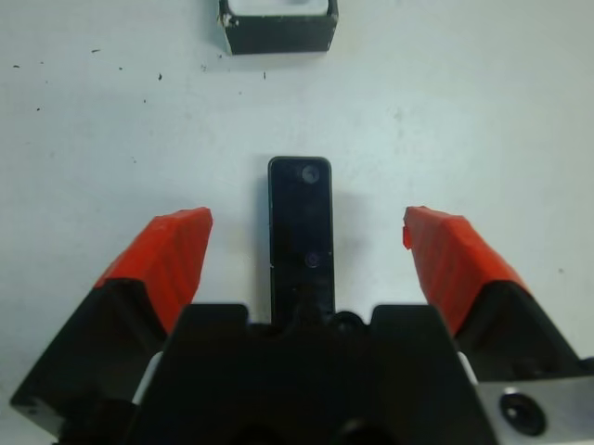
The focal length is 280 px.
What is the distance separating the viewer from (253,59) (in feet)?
0.439

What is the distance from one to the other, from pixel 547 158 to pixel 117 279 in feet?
0.687

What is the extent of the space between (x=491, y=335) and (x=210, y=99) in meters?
0.144

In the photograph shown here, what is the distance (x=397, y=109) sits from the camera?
5.63 inches

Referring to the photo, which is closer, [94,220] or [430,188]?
[94,220]

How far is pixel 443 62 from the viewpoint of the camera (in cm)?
14.7

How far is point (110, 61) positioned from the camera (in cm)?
12.4

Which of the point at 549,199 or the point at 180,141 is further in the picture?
the point at 549,199

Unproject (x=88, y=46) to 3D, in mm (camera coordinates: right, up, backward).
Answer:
(-99, 89, -123)

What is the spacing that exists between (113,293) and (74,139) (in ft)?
0.323

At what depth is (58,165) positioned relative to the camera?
121 mm

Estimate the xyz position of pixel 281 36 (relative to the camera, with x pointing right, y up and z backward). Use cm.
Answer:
(-1.1, 8.9, -12.1)

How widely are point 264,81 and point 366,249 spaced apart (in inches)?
3.80

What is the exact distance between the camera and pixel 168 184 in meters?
0.128

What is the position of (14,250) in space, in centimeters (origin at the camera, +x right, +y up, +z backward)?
(-12.8, -0.5, -11.9)

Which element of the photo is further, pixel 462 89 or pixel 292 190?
pixel 462 89

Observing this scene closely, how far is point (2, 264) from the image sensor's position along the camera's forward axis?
0.118 m

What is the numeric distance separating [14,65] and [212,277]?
13.2 centimetres

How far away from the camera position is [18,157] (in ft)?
0.389

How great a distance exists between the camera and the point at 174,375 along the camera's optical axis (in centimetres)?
4.8

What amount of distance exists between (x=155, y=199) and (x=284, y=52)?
9.3cm
